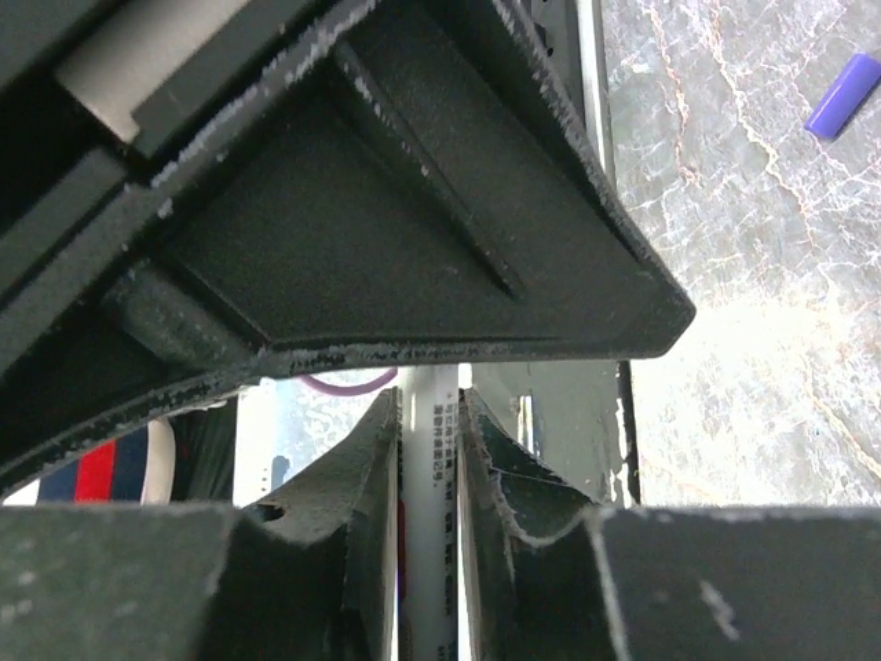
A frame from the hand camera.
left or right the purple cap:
Right.
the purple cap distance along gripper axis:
13.9 centimetres.
